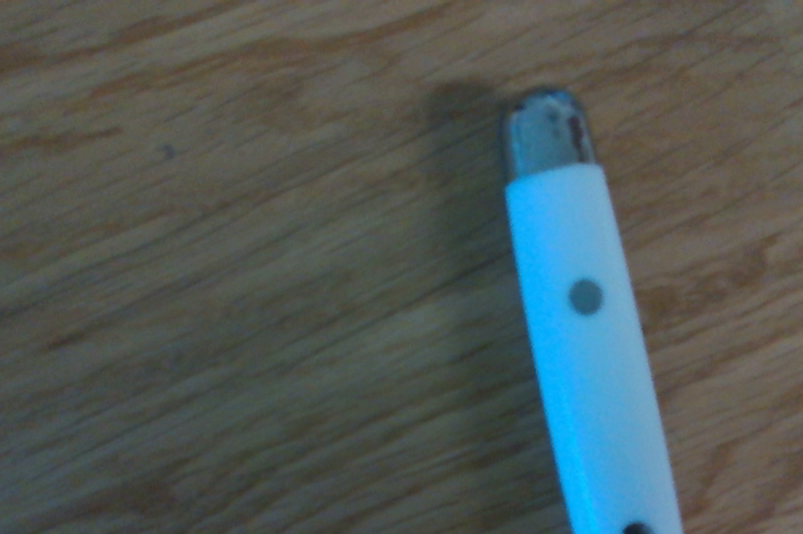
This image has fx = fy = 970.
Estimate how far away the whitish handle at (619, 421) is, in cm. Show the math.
Physical span ≈ 1.4 cm
Opposite edges: (552, 436), (658, 414)
Span in the image = √((658 − 552)² + (436 − 414)²) = 108 px
Depth = focal length × physical span / span in the image = 970 × 1.4 / 108 = 12.6 cm
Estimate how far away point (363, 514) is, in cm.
13.3
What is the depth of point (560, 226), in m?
0.126
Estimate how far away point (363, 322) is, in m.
0.135
